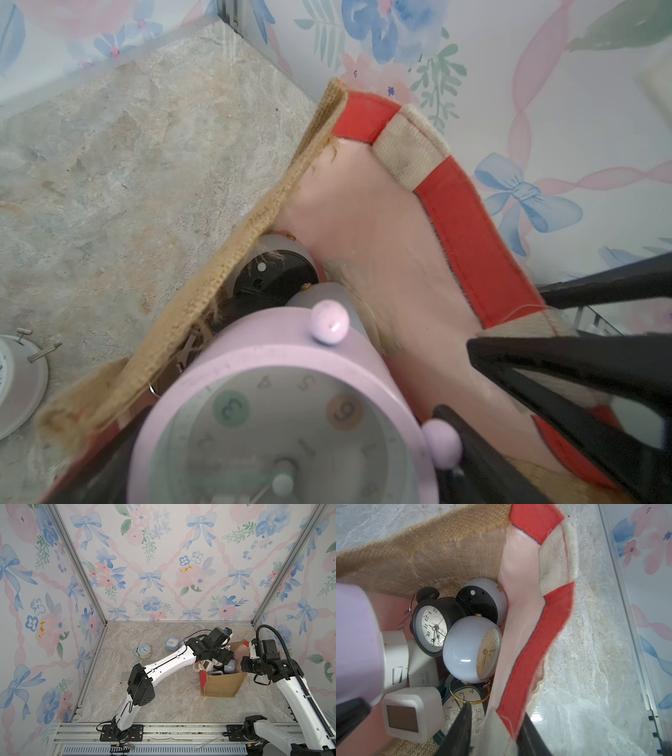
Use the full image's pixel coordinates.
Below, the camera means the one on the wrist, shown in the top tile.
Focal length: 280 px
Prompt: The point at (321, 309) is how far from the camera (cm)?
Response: Estimated at 7.6 centimeters.

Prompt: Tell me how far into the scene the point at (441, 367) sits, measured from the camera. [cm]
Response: That's 19.8 centimeters.

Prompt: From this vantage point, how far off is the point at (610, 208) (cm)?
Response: About 39.0 centimeters from the camera.

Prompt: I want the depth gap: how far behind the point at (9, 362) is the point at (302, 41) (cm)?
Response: 28.4 centimeters farther.

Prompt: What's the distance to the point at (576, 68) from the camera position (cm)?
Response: 32.8 centimeters, roughly.

